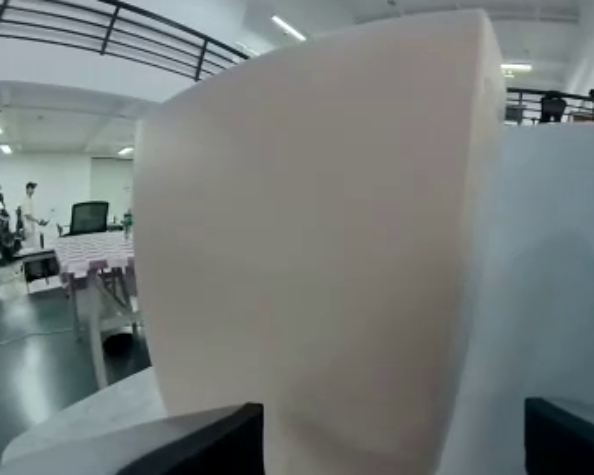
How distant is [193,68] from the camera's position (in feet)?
13.769

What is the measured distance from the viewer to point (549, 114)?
10.426 ft

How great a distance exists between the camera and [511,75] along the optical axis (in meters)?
5.317

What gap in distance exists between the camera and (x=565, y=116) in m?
2.981

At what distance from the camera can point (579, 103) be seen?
9.176ft

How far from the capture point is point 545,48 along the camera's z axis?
12.887ft

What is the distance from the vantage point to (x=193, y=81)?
4217 millimetres

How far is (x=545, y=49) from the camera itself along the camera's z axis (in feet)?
13.017
